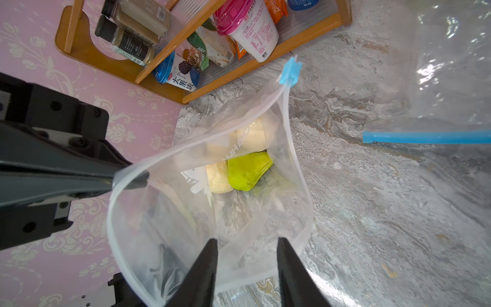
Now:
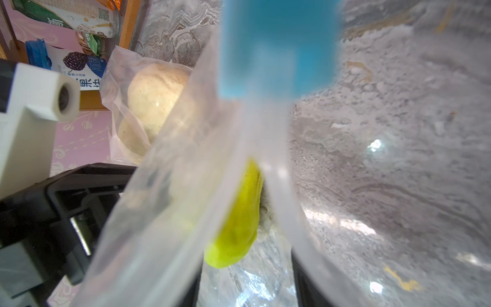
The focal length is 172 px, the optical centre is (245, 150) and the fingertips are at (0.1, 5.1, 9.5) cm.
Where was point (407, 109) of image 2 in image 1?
[410, 193]
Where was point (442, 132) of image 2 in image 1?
[421, 207]
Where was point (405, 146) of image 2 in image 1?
[405, 208]
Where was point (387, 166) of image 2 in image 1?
[395, 215]
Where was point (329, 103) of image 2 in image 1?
[375, 177]
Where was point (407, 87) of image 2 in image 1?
[412, 184]
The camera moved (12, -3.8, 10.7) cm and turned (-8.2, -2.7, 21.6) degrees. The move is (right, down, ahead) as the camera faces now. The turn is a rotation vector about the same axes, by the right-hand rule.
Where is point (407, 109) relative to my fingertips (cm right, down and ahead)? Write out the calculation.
Same point in image 1: (410, 193)
Lens distortion: small, but non-square pixels can throw off triangulation
Depth ≈ 8.4 cm
Right of the camera = (x - centre x) × depth / focal length = (407 - 245) × 8.4 / 172 = 7.9 cm
Down from the camera = (y - centre y) × depth / focal length = (109 - 150) × 8.4 / 172 = -2.0 cm
Offset = (right, down, depth) - fingertips = (7.9, -2.0, 8.4) - (0.1, 5.1, 9.5) = (7.8, -7.1, -1.1) cm
Between the fingers? no
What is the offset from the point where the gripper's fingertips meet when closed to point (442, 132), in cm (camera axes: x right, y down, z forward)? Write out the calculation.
Same point in image 1: (421, 207)
Lens distortion: small, but non-square pixels can throw off triangulation
Depth ≈ 7.7 cm
Right of the camera = (x - centre x) × depth / focal length = (442 - 245) × 7.7 / 172 = 8.8 cm
Down from the camera = (y - centre y) × depth / focal length = (132 - 150) × 7.7 / 172 = -0.8 cm
Offset = (right, down, depth) - fingertips = (8.8, -0.8, 7.7) - (0.1, 5.1, 9.5) = (8.7, -5.9, -1.8) cm
Between the fingers? no
